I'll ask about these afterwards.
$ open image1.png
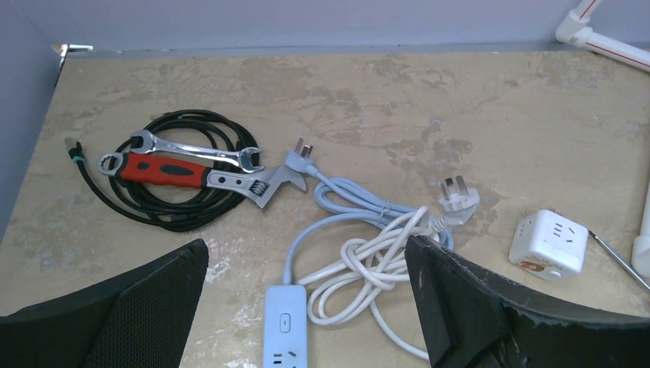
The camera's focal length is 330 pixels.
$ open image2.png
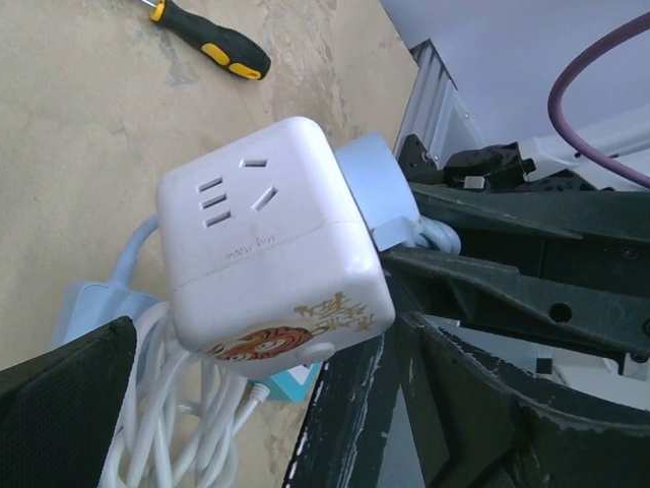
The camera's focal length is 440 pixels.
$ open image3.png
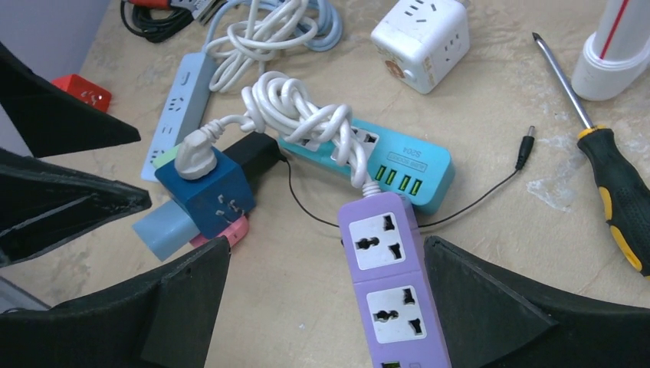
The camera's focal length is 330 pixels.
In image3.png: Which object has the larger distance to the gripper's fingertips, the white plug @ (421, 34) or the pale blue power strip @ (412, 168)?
the white plug
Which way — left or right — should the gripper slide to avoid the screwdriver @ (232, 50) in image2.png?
right
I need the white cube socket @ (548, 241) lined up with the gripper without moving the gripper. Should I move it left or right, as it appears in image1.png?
left
